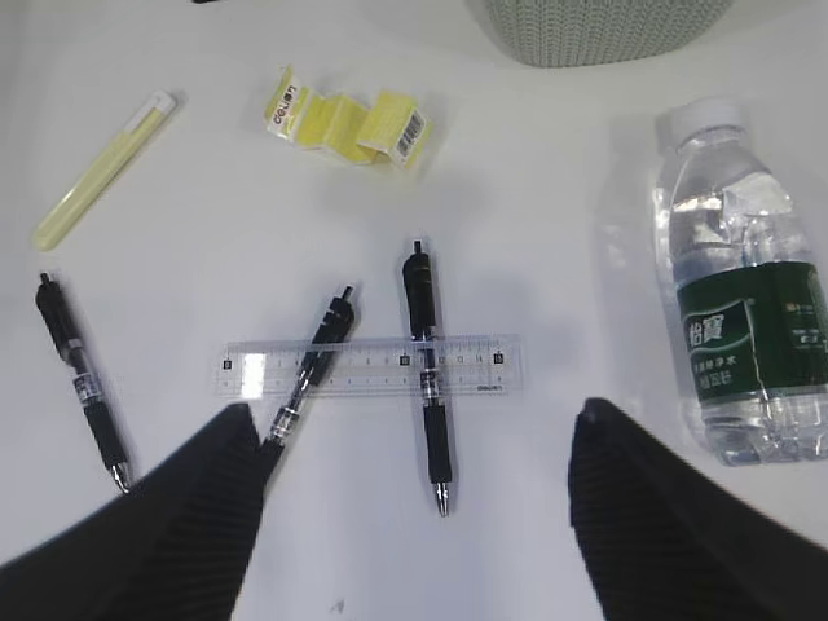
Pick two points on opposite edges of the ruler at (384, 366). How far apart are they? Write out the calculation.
Actual span: about 17.4 cm
Opposite edges: (215, 369), (520, 365)
Apparent span = sqrt((520 - 215)^2 + (369 - 365)^2) = 305 px
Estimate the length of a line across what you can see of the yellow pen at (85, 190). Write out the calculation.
Actual span: about 12.7 cm
Opposite edges: (38, 246), (169, 95)
Apparent span = sqrt((169 - 38)^2 + (246 - 95)^2) = 200 px
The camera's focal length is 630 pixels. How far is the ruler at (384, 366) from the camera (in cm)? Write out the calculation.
Distance from the camera = focal length * actual span / apparent span = 630 * 17.4 / 305 = 35.9 cm
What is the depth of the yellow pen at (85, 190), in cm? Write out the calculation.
Distance from the camera = focal length * actual span / apparent span = 630 * 12.7 / 200 = 40.0 cm
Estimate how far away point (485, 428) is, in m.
0.335
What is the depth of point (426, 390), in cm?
33.6
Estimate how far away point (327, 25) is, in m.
0.422
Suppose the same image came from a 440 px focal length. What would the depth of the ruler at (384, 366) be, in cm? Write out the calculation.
Distance from the camera = focal length * actual span / apparent span = 440 * 17.4 / 305 = 25.1 cm
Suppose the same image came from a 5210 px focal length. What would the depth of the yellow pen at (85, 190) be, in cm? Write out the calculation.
Distance from the camera = focal length * actual span / apparent span = 5210 * 12.7 / 200 = 330.8 cm
